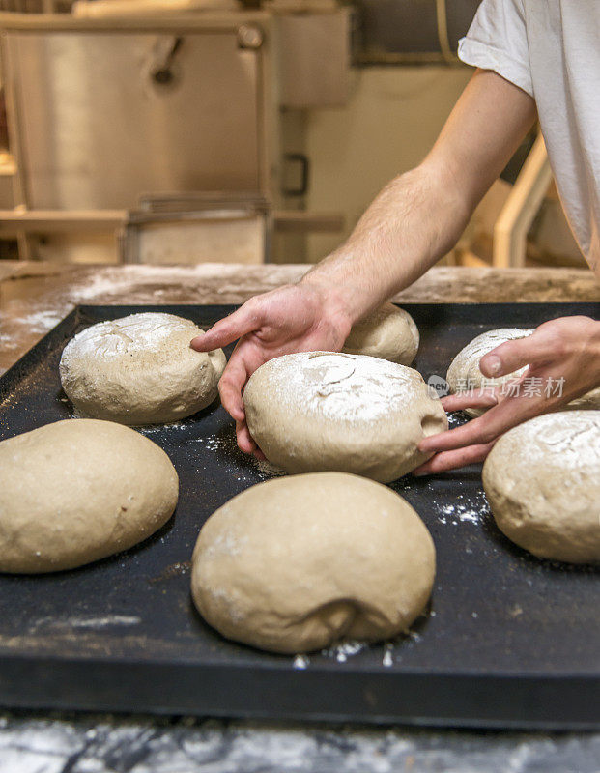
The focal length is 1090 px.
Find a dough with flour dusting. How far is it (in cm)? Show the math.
Location: (313, 563)
Edge pixels: (193, 573), (433, 554)
Size in pixels = √((433 - 193)² + (573 - 554)²) = 241 px
Actual size ≈ 20.0 cm
Distance = focal length · actual size / size in pixels = 1090 · 20.0 / 241 = 90.5 cm
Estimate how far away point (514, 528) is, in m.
1.00
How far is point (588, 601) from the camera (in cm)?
94.5
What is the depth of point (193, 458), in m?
1.17
